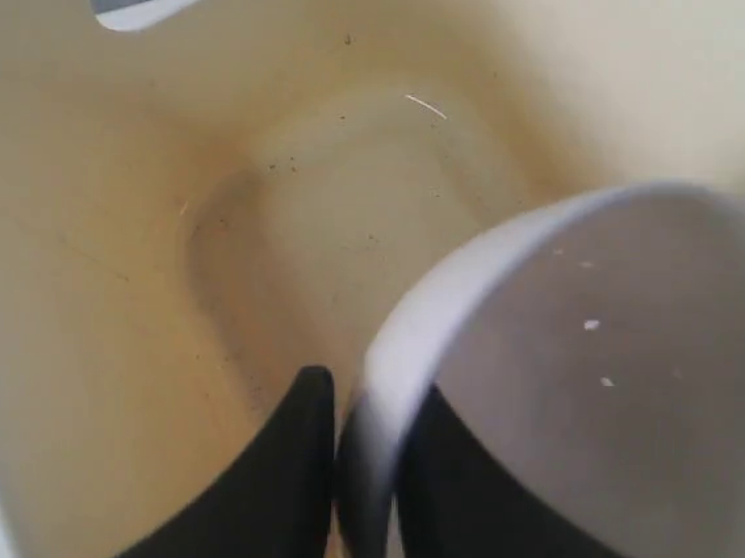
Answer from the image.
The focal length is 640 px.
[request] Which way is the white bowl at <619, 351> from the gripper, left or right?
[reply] Looks like right.
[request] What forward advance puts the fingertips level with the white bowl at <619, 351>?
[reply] Roughly 42mm.
